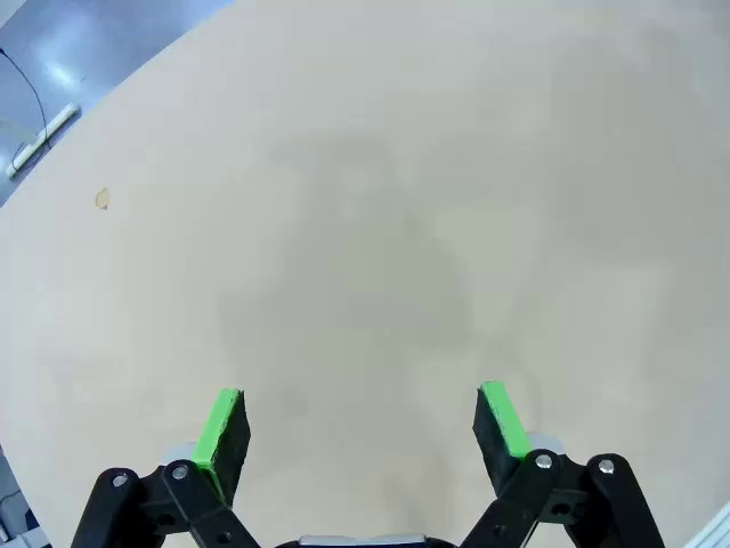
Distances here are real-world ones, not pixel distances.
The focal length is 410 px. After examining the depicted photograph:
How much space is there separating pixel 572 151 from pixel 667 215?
8.6 centimetres

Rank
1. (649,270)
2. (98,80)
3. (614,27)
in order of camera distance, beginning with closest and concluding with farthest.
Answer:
(649,270) → (614,27) → (98,80)

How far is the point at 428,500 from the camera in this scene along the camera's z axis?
0.762 feet

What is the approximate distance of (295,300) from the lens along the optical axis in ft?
0.84

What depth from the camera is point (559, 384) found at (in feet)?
0.76

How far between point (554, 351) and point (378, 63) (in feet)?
0.76

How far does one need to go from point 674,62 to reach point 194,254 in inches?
16.62

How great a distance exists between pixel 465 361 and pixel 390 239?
0.287 ft

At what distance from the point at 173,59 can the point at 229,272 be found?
201 mm

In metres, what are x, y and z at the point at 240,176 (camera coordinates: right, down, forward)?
(-0.084, -0.074, 0.271)

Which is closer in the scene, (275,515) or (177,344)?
(275,515)

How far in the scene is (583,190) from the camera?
0.24 metres

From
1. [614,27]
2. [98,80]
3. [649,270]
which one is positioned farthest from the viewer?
[98,80]

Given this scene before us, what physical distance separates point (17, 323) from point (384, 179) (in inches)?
13.59

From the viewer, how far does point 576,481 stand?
3.59 inches

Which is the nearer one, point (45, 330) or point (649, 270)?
point (649, 270)

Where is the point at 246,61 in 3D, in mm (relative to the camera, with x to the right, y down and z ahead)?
(-90, -175, 284)

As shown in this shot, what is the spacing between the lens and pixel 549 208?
0.24 meters

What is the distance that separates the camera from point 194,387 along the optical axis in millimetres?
257

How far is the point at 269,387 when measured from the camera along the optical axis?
0.25m

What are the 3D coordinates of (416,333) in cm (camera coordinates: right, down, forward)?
(3.3, 3.0, 24.6)

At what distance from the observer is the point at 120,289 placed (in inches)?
10.72
